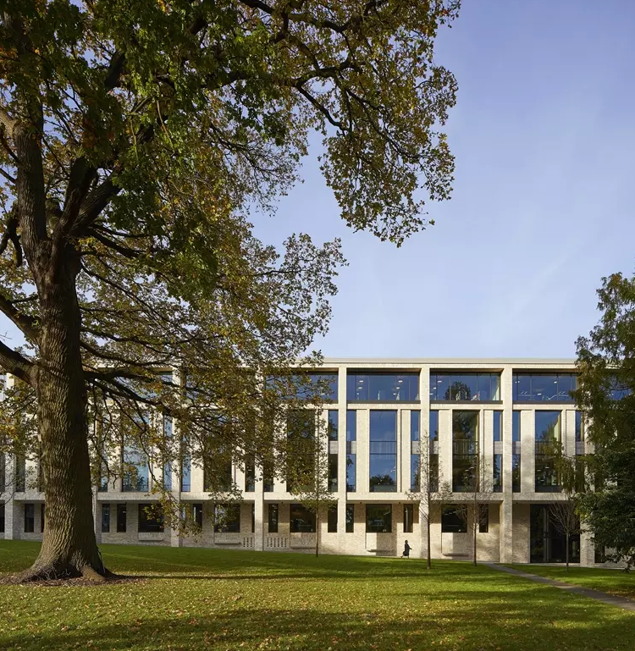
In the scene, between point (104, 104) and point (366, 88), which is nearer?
point (104, 104)

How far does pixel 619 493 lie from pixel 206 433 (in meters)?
13.2

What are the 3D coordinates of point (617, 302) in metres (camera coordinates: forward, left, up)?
(24.94, -11.75, 0.89)

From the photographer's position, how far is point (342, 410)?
4671 centimetres

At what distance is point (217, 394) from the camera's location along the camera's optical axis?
17.0 metres

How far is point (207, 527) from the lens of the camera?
47.5 meters

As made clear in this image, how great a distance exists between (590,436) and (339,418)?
77.2 ft

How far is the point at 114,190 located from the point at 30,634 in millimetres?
8645

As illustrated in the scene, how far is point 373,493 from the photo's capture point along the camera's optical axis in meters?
45.7

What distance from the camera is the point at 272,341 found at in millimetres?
16694

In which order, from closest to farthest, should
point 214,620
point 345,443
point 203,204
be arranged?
point 214,620, point 203,204, point 345,443

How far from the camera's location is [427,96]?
12.5m

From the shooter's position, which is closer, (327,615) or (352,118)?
(327,615)

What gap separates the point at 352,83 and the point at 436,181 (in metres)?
2.55

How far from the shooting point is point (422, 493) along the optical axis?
139 ft

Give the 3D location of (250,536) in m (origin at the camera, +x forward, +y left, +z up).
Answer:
(47.58, 5.01, -15.71)

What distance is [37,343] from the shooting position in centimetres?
1472

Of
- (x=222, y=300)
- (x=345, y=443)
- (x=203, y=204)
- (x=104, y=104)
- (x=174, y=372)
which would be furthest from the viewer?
(x=345, y=443)

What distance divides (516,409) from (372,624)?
3791cm

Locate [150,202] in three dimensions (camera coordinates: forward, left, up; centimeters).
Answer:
(843, 221, 162)

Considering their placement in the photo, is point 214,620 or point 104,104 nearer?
point 104,104

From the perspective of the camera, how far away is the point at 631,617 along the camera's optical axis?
14684mm

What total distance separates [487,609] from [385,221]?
8.57 metres
